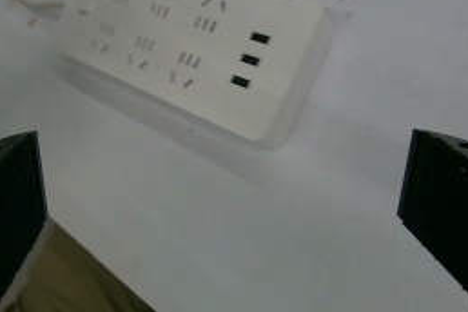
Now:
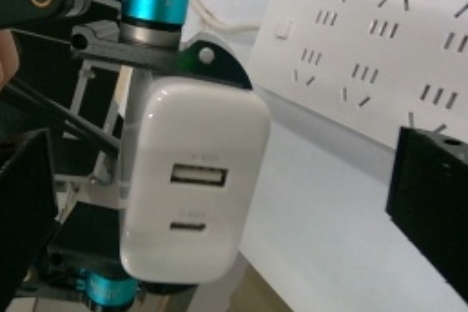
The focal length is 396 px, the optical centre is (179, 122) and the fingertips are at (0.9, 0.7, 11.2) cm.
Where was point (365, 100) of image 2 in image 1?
[143, 63]
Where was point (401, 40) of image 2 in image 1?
[170, 20]
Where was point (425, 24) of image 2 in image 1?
[185, 9]
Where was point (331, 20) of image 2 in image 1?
[123, 1]
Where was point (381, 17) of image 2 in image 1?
[158, 2]
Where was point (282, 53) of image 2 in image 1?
[83, 25]
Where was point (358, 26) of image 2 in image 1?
[142, 7]
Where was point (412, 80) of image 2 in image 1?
[175, 49]
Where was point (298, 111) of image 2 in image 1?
[92, 75]
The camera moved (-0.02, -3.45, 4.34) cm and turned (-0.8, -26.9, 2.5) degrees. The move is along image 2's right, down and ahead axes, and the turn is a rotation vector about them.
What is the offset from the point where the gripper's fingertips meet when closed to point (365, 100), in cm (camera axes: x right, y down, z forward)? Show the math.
Match in image 1: (143, 63)
Lens distortion: small
Without the rotation = (143, 63) rotated by (0.8, 26.9, -2.5) degrees = (334, 50)
Disparity in y = 50 - 100 = -50 px
Pixels from centre = 50 - 122 = -72 px
Depth = (focal length · move down - pixels from centre · move ahead) / disparity = (396 · (-3.45) - (-72) · 4.34) / (-50) = (-1366.2 - (-312.48)) / (-50) = -1053.72 / (-50) = 21.1 cm
Right of the camera = (x - centre x) · depth / focal length = (365 - 179) · 21.1 / 396 = 9.9 cm
Down from the camera = (y - centre y) · depth / focal length = (100 - 122) · 21.1 / 396 = -1.2 cm
From the fingertips = (right, down, depth) - fingertips = (9.9, -1.2, 21.1) - (0.9, 0.7, 11.2) = (9.0, -1.9, 9.9) cm
Between the fingers? no
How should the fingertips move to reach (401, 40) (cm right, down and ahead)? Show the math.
Match in image 1: (170, 20)
Lens distortion: small
Without the rotation = (170, 20) rotated by (0.8, 26.9, -2.5) degrees = (364, -1)
Disparity in y = -1 - 40 = -41 px
Pixels from centre = -1 - 122 = -123 px
Depth = (focal length · move down - pixels from centre · move ahead) / disparity = (396 · (-3.45) - (-123) · 4.34) / (-41) = (-1366.2 - (-533.82)) / (-41) = -832.38 / (-41) = 20.3 cm
Right of the camera ≈ 11.5 cm
Down from the camera ≈ -4.3 cm
From the fingertips = (right, down, depth) - fingertips = (11.5, -4.3, 20.3) - (0.9, 0.7, 11.2) = (10.6, -5.0, 9.1) cm
Between the fingers? no
